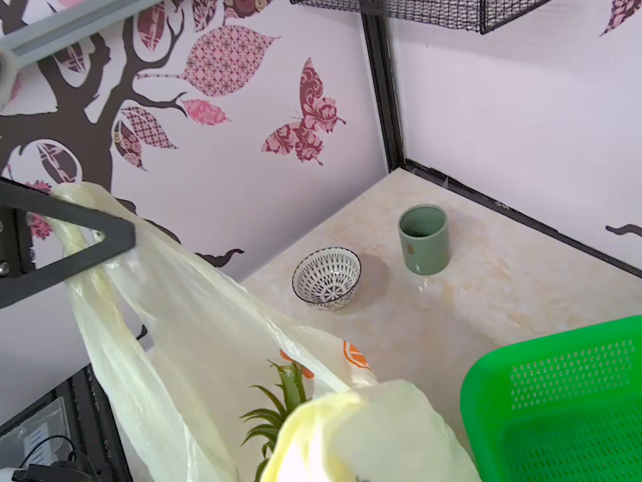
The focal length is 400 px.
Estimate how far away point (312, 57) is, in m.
0.717
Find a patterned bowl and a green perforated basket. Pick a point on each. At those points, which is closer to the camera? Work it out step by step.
Patterned bowl: at (326, 276), depth ≈ 69.1 cm
Green perforated basket: at (637, 441), depth ≈ 44.1 cm
Compare the depths: 44.1 < 69.1
Closer to the camera: green perforated basket
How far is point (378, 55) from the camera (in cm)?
76.9
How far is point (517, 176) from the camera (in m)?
0.701
